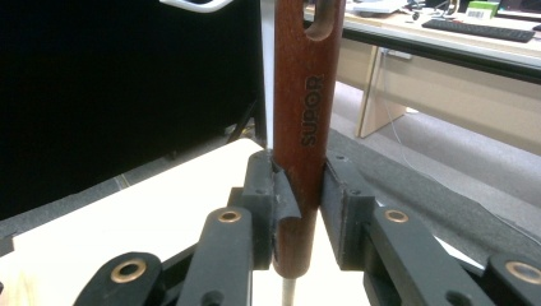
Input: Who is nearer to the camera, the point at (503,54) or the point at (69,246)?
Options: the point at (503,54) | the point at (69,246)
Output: the point at (69,246)
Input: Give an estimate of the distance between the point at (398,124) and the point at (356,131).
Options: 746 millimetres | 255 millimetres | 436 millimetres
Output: 436 millimetres
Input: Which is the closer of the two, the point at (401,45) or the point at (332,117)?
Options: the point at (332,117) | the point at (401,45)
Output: the point at (401,45)
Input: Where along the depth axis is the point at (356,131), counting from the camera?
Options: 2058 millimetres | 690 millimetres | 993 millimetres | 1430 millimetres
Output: 2058 millimetres
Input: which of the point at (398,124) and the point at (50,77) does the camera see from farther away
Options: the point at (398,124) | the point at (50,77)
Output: the point at (398,124)
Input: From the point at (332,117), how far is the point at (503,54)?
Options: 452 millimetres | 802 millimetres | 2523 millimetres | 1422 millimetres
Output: 1422 millimetres
